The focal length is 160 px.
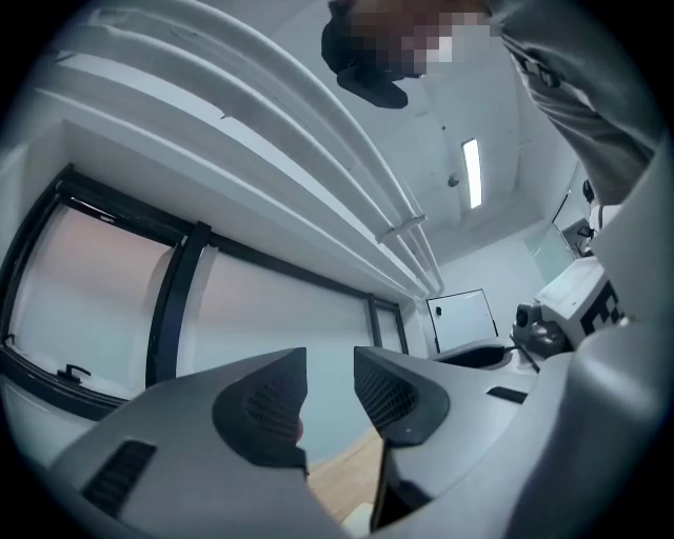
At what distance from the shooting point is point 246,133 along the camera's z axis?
50.4 centimetres

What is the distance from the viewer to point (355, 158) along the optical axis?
2.144 feet

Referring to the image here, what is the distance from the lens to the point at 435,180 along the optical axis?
1970mm

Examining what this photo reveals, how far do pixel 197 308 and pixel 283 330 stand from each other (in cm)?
48.5

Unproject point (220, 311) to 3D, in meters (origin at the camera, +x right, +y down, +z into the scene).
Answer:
(-0.551, 0.202, 0.667)

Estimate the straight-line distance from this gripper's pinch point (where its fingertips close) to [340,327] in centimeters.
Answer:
125.4

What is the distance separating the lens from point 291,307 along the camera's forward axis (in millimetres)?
999

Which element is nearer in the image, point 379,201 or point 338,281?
point 338,281

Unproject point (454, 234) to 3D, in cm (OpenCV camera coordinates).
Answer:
(259.2, -76.4, 287.4)

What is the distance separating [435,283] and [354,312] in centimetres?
184.6

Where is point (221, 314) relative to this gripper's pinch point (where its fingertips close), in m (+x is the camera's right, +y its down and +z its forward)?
(-0.554, 0.164, 0.557)

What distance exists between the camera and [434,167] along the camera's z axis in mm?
1789

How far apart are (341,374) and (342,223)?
112.3 cm

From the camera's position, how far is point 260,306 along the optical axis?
2.763ft

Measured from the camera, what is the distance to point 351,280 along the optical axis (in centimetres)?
139.7

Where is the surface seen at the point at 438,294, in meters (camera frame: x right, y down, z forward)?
(2.041, 0.476, 2.730)

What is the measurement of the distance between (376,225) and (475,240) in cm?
302.9

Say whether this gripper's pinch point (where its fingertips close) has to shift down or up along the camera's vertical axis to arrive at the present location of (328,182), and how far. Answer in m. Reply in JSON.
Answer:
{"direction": "up", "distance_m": 0.496}

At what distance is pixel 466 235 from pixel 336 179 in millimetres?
3414

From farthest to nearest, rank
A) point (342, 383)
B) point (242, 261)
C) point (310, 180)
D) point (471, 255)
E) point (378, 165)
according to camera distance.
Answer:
point (471, 255), point (342, 383), point (242, 261), point (310, 180), point (378, 165)

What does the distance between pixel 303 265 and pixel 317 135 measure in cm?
135.8

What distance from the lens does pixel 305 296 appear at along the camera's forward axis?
1.130 meters

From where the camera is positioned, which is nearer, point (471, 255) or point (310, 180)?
point (310, 180)

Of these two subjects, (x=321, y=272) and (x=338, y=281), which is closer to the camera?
(x=321, y=272)

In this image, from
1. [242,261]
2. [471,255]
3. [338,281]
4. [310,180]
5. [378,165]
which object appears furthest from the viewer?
[471,255]

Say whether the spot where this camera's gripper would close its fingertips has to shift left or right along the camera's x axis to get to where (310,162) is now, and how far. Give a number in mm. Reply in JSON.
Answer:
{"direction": "left", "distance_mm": 114}

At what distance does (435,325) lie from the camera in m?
1.874
